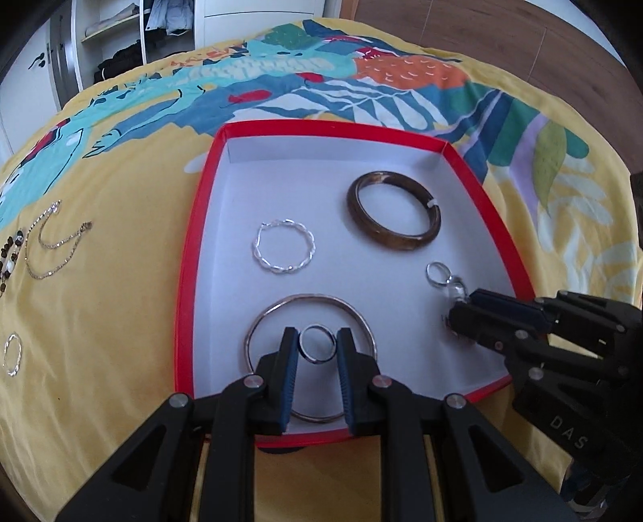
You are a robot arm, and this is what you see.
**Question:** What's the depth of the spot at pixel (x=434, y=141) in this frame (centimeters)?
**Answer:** 18.9

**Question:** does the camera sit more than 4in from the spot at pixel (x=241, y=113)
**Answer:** yes

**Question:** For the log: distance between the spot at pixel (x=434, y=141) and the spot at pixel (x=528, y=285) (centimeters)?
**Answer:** 15.0

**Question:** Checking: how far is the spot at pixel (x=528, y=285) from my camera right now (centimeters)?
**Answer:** 12.2

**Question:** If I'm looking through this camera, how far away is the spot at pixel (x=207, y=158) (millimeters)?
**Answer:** 134

